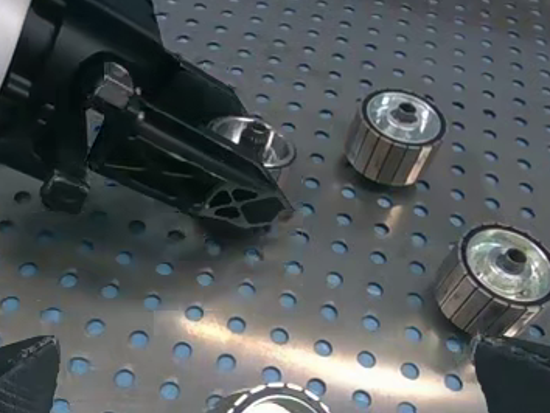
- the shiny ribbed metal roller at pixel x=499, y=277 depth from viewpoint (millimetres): 221
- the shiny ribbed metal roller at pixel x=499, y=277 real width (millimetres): 44
